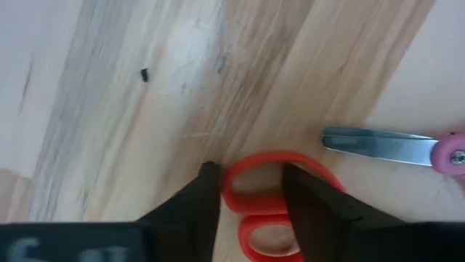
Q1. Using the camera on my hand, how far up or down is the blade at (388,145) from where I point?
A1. 0.7 in up

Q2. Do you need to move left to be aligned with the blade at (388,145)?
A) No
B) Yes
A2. A) No

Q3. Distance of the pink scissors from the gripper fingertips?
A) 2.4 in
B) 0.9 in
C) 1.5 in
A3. A) 2.4 in

